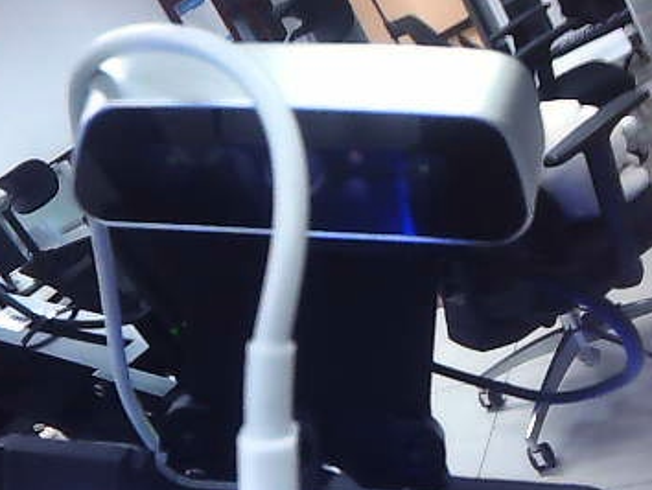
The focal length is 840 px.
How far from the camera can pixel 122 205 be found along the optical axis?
0.449 ft

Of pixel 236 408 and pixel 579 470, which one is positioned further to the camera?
pixel 579 470

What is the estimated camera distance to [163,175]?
131mm

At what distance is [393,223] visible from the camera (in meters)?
0.130

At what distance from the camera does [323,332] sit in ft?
0.530

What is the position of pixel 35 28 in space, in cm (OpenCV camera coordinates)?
(-130.8, -97.3, 379.7)

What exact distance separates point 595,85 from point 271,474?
2.450 m

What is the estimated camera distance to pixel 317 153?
0.408 feet

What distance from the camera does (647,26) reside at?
2971 millimetres

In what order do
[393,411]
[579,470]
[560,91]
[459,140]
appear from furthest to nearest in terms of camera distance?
[560,91]
[579,470]
[393,411]
[459,140]

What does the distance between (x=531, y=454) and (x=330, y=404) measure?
5.326 feet

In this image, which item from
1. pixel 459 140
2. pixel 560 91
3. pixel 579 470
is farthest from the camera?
pixel 560 91

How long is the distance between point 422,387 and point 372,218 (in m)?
0.048

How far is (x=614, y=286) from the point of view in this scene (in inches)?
63.13

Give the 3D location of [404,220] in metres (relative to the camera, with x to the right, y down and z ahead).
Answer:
(0.012, -0.004, 0.129)

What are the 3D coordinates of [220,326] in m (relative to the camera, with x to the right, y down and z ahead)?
(-0.021, 0.016, 0.165)

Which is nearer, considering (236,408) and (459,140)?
(459,140)

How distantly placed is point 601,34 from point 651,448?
6.011ft

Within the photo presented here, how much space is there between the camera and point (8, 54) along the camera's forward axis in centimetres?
368.4

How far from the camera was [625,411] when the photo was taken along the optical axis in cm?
167.8

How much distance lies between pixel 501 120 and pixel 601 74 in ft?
8.091

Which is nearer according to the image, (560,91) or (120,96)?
(120,96)

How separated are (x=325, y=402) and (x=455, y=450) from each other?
73.95 inches
